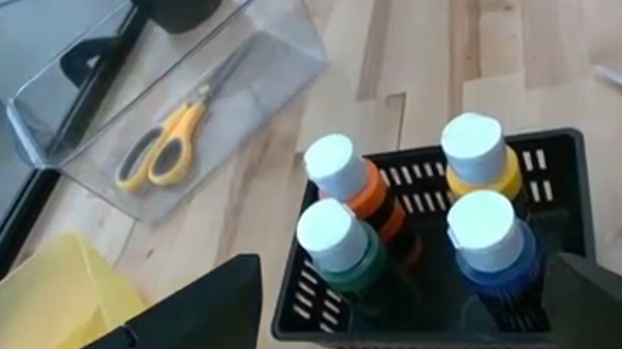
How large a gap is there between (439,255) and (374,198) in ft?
0.232

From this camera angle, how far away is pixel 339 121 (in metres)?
0.443

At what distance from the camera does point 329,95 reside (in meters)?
0.469

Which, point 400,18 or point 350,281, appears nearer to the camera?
point 350,281

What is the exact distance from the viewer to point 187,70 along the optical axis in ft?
1.353

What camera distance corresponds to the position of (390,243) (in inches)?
11.96

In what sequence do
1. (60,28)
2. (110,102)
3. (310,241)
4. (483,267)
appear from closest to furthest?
(483,267) → (310,241) → (110,102) → (60,28)

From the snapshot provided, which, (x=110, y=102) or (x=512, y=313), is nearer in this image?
(x=512, y=313)

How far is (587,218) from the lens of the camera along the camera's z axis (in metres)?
0.243

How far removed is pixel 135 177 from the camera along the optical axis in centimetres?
43.2

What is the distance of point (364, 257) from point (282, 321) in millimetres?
63

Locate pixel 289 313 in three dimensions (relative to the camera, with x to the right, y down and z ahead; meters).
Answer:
(-0.011, 0.072, 0.293)

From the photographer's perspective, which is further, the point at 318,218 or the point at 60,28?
the point at 60,28

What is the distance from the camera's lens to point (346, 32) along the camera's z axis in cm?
51.4

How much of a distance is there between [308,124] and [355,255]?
0.221m

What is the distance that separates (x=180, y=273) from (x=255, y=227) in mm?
65

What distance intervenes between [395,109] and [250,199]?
5.09 inches

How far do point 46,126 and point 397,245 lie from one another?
351 millimetres

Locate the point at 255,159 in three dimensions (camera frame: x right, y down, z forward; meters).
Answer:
(-0.043, -0.012, 0.461)

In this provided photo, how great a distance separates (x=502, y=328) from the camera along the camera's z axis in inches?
10.69

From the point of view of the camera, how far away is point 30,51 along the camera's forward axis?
3.408 m

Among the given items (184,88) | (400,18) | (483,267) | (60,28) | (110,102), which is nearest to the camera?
(483,267)

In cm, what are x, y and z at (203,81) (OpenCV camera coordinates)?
(-7.8, -6.9, 42.6)
